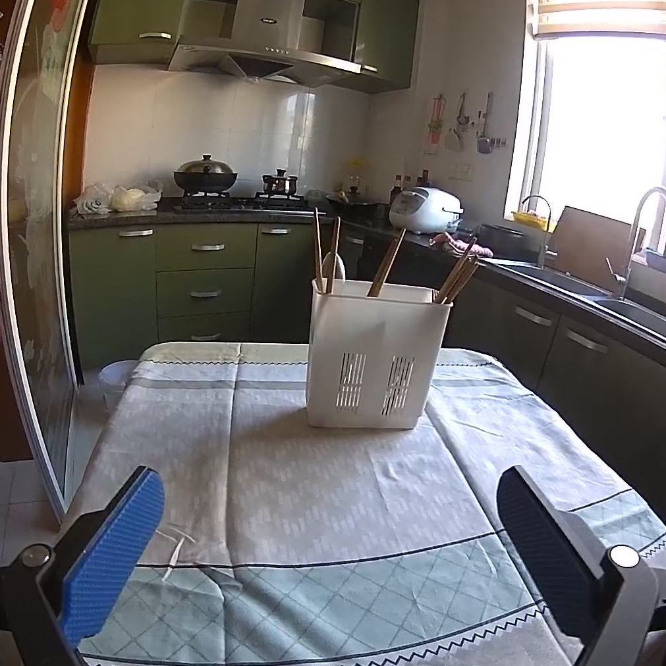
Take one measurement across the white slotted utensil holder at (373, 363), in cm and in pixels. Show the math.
Actual span ~ 13.8 cm
Edges: (309, 351), (436, 359)
Apparent span = sqrt((436 - 309)**2 + (359 - 351)**2) = 127 px
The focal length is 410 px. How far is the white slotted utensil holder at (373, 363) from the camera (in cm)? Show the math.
Depth = focal length * actual span / apparent span = 410 * 13.8 / 127 = 44.6 cm
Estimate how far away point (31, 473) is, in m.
1.138
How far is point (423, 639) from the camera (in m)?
0.227
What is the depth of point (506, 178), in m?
1.629
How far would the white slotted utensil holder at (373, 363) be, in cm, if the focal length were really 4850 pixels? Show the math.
Depth = focal length * actual span / apparent span = 4850 * 13.8 / 127 = 527.0 cm
